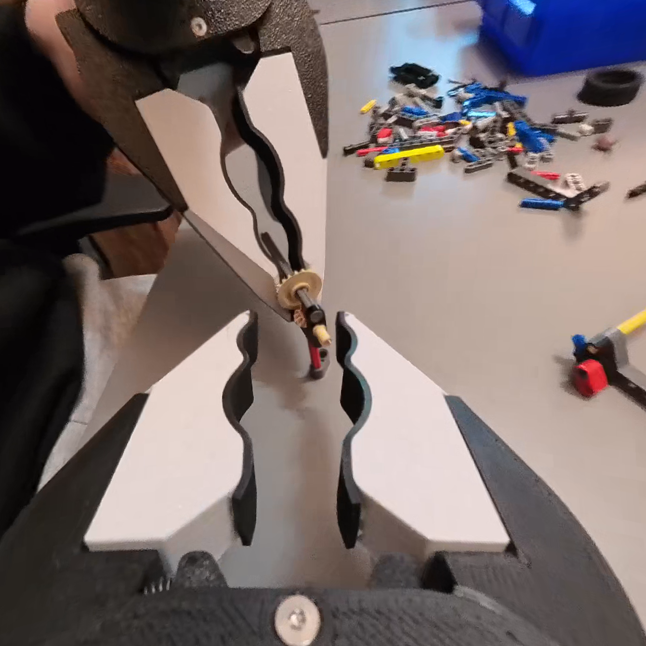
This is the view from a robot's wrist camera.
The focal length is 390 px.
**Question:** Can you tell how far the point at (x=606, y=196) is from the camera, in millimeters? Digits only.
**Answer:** 281

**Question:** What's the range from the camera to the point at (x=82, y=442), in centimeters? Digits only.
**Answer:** 19.1

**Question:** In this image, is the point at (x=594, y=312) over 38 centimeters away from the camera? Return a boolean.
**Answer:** false

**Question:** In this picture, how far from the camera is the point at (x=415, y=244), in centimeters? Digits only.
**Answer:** 26.9

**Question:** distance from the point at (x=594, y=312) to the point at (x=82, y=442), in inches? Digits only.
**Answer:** 11.0

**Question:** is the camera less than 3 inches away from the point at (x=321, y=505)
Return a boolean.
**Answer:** false

